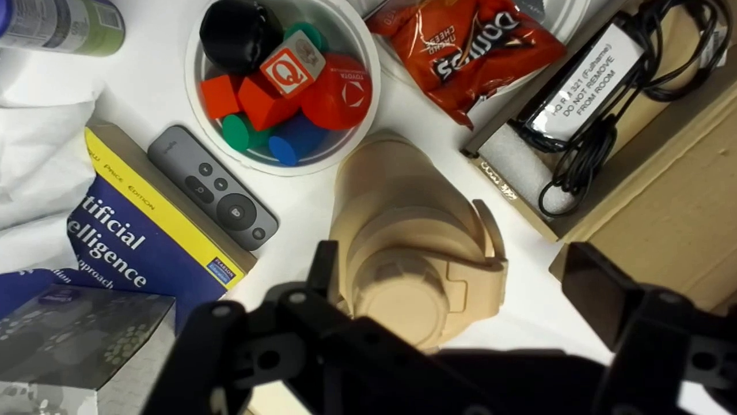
Give the depth of the point at (x=638, y=141) relative to the camera. Use a full sentence. Looking through the camera, the point at (x=638, y=141) is about 405 mm away.
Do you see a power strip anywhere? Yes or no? no
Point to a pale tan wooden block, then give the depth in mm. The camera can't see the pale tan wooden block from here.
the depth at the book at (x=132, y=231)? Use a full sentence. The depth at the book at (x=132, y=231) is 383 mm.
Checking: how far is the point at (x=26, y=181) from my camera right now? Use a full sentence. By my estimate, the point at (x=26, y=181) is 370 mm from the camera.
